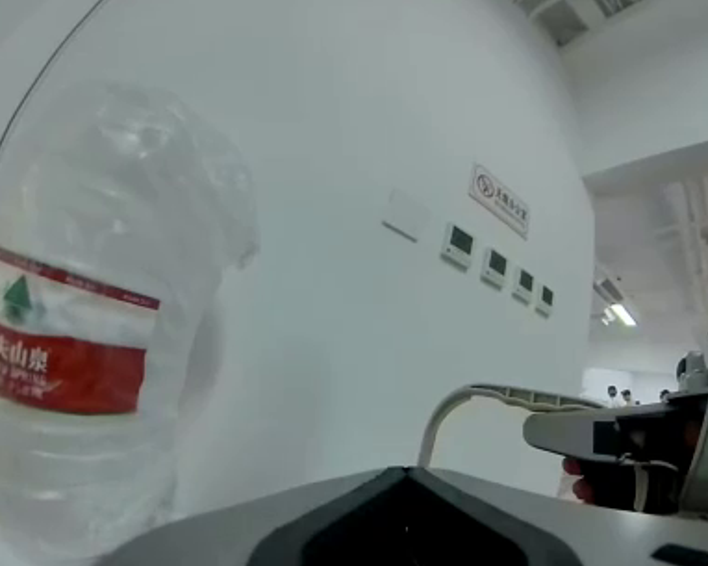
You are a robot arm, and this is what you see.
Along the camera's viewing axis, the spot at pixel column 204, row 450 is 37.8 centimetres out.
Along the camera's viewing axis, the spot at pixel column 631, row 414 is 9.1 centimetres out.
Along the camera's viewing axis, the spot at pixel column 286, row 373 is 45.0 centimetres out.
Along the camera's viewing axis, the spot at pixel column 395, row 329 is 54.1 centimetres out.
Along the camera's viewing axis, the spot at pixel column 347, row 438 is 46.8 centimetres out.
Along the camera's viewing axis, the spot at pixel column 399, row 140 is 60.9 centimetres out.
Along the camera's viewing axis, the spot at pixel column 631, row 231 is 254.3 centimetres out.
